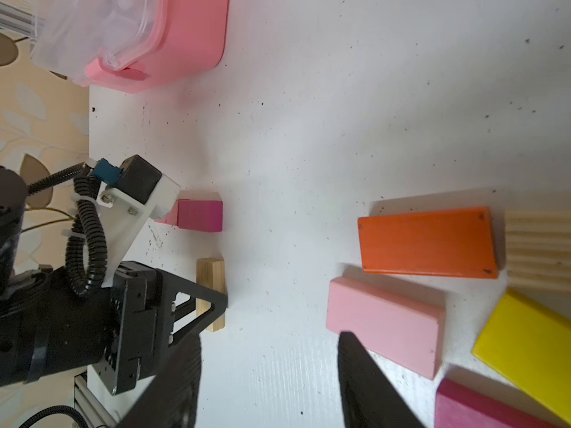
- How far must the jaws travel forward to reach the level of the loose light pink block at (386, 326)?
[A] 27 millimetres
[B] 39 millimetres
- [B] 39 millimetres
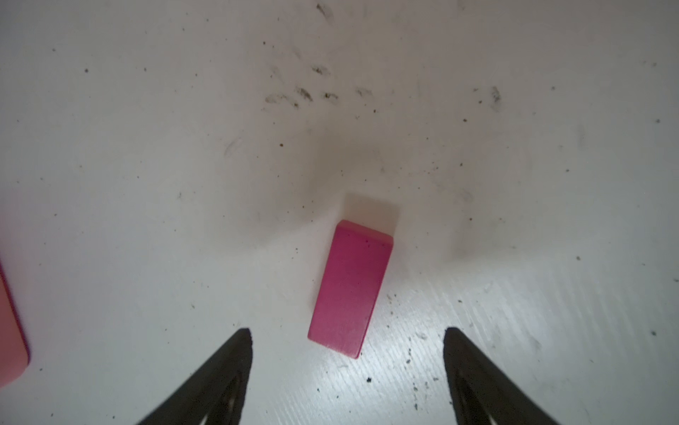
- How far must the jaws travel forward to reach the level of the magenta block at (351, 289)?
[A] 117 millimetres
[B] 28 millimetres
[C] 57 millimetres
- [B] 28 millimetres
